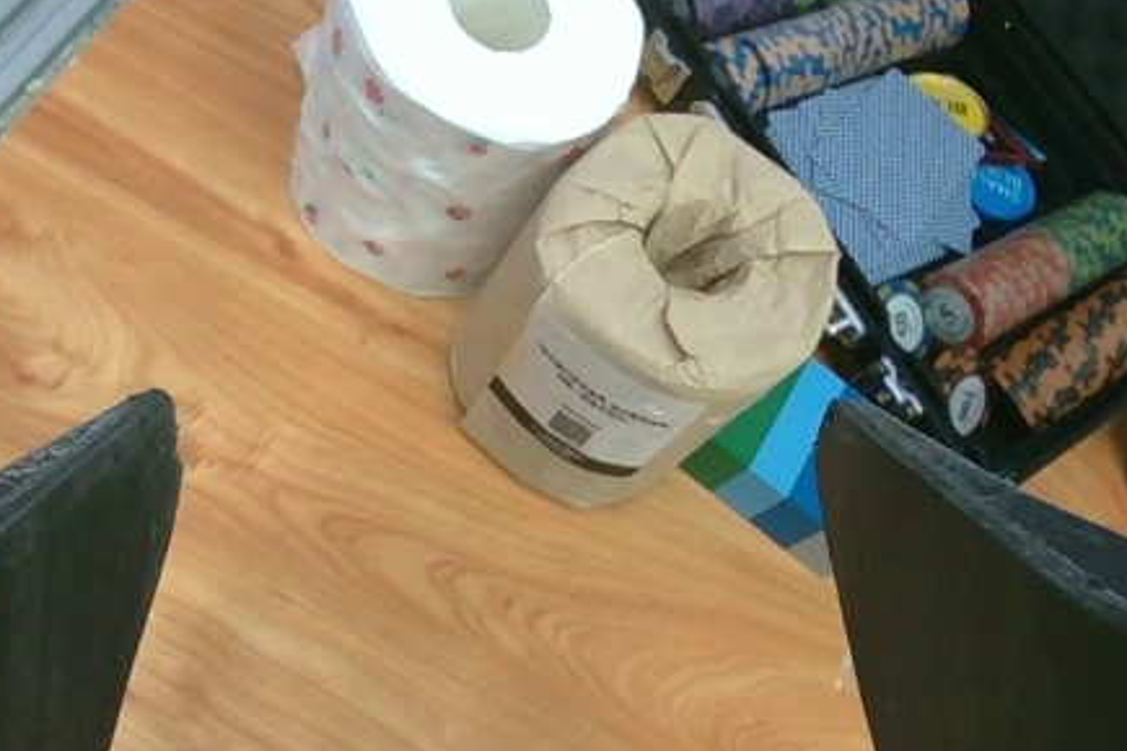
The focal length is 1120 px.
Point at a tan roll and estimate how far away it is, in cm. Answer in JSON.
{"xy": [651, 309], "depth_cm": 34.5}
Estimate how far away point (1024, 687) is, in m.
0.09
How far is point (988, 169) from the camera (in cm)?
58.2
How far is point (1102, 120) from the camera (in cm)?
59.2
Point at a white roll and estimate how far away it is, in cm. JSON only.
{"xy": [465, 89], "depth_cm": 36.4}
